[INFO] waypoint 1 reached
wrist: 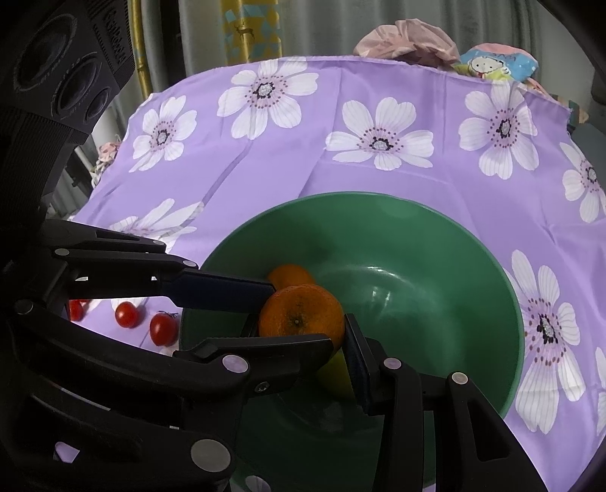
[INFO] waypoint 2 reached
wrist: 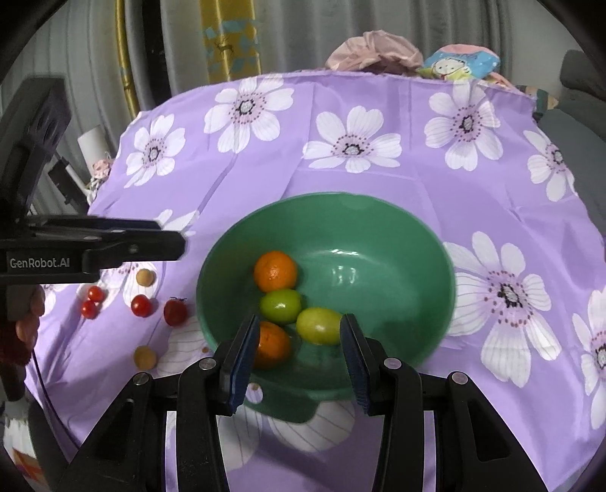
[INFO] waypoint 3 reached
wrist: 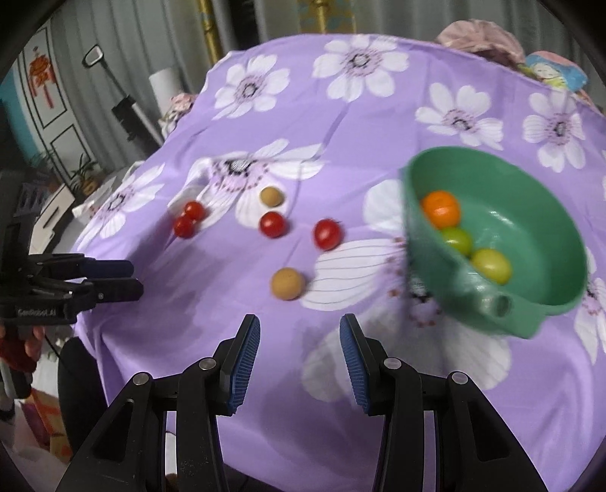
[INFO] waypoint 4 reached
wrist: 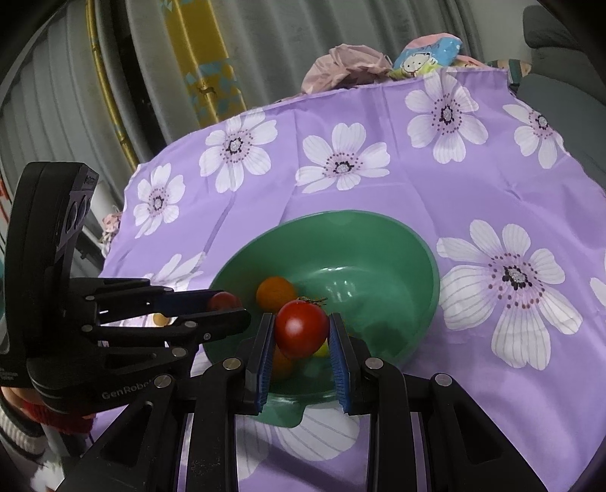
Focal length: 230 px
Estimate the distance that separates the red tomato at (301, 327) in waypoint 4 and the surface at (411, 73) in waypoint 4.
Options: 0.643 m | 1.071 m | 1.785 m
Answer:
0.643 m
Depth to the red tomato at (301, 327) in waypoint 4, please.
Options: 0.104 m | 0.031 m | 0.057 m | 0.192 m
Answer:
0.104 m
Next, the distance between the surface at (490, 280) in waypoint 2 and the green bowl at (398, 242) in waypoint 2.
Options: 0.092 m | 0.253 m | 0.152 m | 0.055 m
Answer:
0.152 m
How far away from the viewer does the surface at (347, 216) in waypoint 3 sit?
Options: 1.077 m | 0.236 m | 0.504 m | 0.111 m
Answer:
0.236 m
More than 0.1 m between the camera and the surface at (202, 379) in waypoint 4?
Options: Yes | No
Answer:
No
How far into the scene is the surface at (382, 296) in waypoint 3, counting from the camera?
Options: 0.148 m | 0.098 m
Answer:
0.148 m
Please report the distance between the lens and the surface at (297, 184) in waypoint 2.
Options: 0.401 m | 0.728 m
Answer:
0.401 m
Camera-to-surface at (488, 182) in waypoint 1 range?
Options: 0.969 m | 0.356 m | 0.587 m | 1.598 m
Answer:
0.356 m
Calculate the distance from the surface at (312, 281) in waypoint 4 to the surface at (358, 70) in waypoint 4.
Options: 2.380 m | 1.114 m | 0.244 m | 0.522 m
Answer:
0.522 m
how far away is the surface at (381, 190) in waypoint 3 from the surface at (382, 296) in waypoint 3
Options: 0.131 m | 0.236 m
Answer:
0.131 m
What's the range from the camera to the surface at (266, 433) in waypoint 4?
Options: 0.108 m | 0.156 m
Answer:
0.156 m
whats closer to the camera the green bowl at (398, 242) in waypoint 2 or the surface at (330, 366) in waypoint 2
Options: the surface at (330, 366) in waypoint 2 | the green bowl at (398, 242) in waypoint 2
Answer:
the surface at (330, 366) in waypoint 2
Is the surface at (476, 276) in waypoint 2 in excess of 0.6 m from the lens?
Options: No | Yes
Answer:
No
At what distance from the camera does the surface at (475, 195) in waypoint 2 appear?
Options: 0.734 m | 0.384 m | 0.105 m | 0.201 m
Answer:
0.384 m
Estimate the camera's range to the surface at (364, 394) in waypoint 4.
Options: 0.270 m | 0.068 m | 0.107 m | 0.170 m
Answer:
0.068 m
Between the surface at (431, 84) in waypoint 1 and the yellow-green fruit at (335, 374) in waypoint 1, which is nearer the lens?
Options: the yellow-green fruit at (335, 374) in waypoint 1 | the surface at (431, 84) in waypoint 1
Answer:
the yellow-green fruit at (335, 374) in waypoint 1
